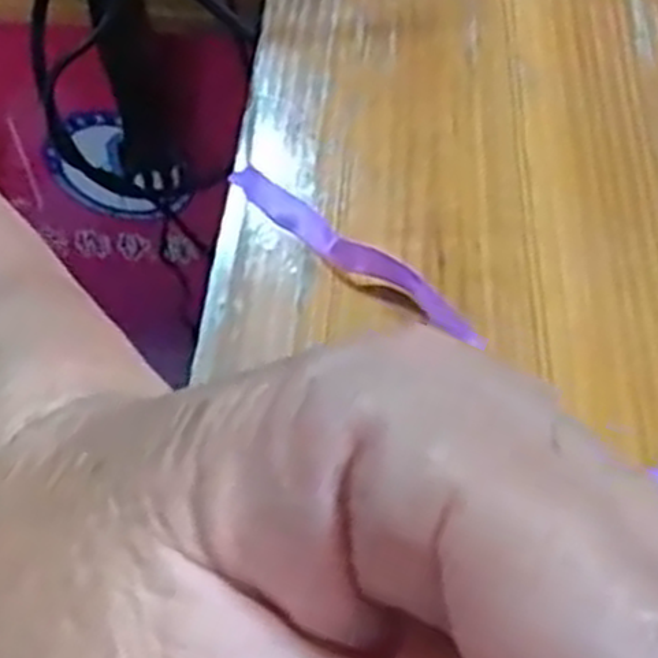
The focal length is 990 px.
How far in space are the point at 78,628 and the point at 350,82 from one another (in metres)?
0.26

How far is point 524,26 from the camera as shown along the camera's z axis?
1.155 ft

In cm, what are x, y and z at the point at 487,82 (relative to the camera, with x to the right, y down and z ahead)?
(5.6, -8.7, 33.8)

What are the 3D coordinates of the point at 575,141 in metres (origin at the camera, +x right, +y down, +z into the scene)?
(0.082, -0.062, 0.319)

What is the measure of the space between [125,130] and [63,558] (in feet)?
1.59

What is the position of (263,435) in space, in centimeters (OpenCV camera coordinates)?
(-0.7, 1.1, 11.5)

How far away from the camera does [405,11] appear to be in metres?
0.37

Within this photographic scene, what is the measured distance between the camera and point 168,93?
1.724ft

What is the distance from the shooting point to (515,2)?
1.178ft

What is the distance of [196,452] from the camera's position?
0.386 ft

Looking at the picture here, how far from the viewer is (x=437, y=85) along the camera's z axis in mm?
342

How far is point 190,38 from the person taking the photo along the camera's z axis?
499mm

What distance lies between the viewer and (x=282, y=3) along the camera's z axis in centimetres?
38.2

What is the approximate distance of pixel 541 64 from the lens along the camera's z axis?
0.34 metres

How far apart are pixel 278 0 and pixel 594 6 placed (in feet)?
0.41
